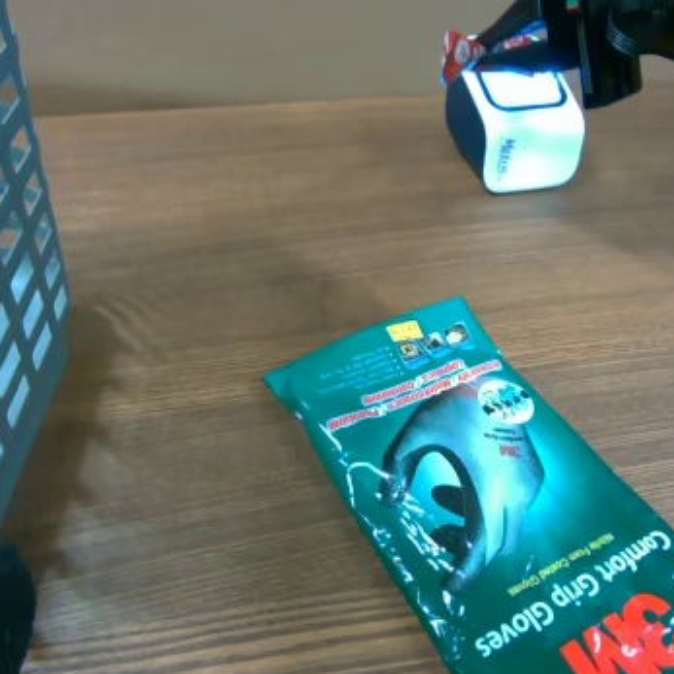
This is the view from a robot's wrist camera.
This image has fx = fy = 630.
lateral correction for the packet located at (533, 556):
Right 7.9 cm.
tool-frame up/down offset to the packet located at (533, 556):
Down 13.8 cm.
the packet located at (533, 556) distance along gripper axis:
14.5 cm.
